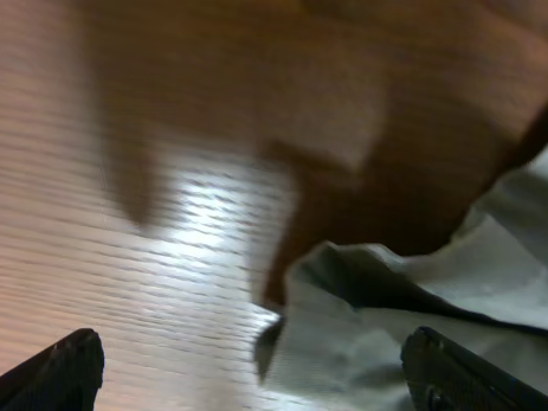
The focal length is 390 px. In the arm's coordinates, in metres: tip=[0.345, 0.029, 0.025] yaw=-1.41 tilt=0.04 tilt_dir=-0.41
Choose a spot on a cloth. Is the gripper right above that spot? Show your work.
Cloth: at (529, 270)
Spot straight below the gripper: (250, 269)
Gap right in the picture ≈ 0.088 m
Gap up in the picture ≈ 0.005 m
Picture right, in the arm's axes = (cos(yaw), sin(yaw)) = (cos(-1.41), sin(-1.41)) = (0.160, -0.987)
Picture up, in the arm's axes = (-sin(yaw), cos(yaw)) = (0.987, 0.160)
Move = gap right × picture right + gap up × picture up = 0.088 × (0.160, -0.987) + 0.005 × (0.987, 0.160) = (0.019, -0.086) m
New position = tip + move = (0.345, 0.029) + (0.019, -0.086) = (0.364, -0.057) m
Distance to move = √(0.019² + (-0.086)²) = 0.088 m
Lined up (within 0.02 m)? 0.088 ≥ 0.02, so no
